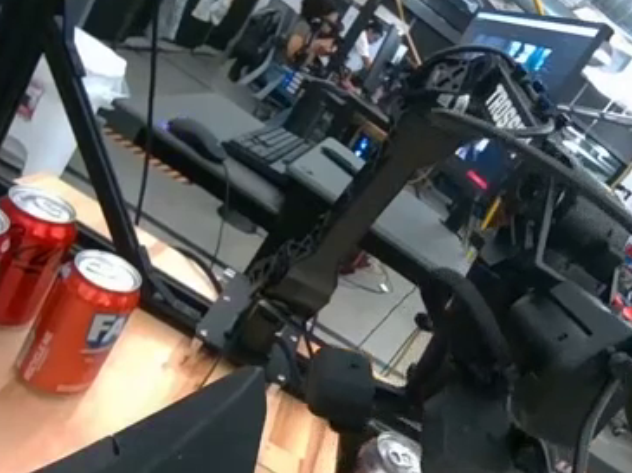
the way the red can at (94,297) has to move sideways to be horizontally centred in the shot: right.
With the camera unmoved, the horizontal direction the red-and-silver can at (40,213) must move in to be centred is right.
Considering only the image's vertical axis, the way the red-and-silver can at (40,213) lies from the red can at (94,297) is up.
